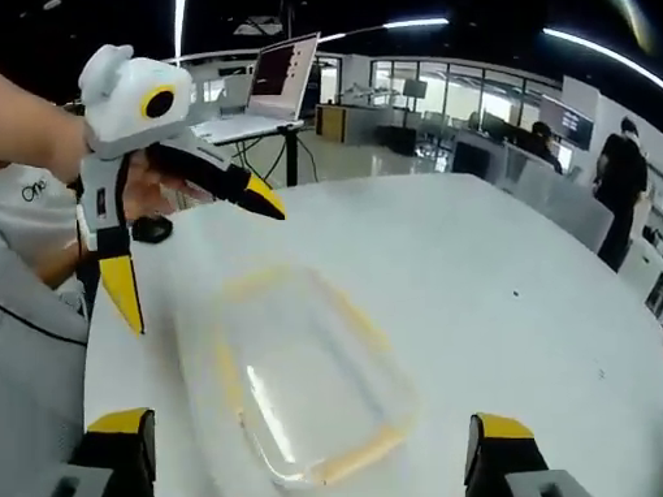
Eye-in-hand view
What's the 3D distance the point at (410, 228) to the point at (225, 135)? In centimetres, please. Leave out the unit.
43.0

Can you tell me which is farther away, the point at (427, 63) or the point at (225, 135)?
point at (427, 63)

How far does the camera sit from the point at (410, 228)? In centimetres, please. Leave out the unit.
50.9

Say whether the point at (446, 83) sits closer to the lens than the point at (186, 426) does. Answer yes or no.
no

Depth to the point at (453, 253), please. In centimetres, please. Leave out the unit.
44.8

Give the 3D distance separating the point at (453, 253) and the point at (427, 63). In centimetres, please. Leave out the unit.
595.0

